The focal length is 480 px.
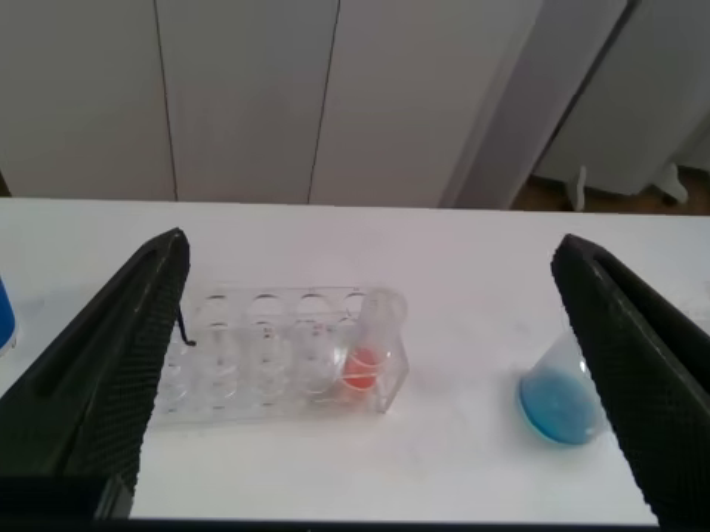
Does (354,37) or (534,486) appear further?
(354,37)

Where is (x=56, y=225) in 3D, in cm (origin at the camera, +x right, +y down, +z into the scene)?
(-29.4, -4.0, 45.2)

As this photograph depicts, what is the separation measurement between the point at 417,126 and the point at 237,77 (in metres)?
0.45

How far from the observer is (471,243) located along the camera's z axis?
54.8 cm

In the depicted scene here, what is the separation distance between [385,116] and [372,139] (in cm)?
7.9

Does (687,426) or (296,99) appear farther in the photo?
(296,99)

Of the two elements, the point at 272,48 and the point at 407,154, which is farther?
the point at 407,154

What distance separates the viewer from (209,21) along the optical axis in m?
1.02

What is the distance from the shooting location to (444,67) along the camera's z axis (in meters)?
1.01

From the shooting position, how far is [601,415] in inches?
15.01

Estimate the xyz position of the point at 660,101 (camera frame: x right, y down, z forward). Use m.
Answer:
(0.985, -0.534, 1.596)

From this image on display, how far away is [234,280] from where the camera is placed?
1.481 ft

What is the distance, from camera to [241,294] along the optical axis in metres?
0.36

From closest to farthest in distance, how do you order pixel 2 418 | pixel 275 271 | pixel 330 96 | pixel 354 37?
1. pixel 2 418
2. pixel 275 271
3. pixel 354 37
4. pixel 330 96

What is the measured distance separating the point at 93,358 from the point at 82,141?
1.23m

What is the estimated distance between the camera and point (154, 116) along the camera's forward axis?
114.6cm

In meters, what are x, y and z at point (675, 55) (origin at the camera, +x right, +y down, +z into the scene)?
(0.955, -0.631, 1.477)

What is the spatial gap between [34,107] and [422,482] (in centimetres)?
110.1

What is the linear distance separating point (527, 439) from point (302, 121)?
3.297 feet

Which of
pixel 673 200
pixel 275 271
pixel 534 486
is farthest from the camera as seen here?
pixel 673 200

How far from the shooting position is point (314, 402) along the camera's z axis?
15.24 inches

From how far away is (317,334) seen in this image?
36.2 centimetres

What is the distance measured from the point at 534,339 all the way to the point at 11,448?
18.57 inches
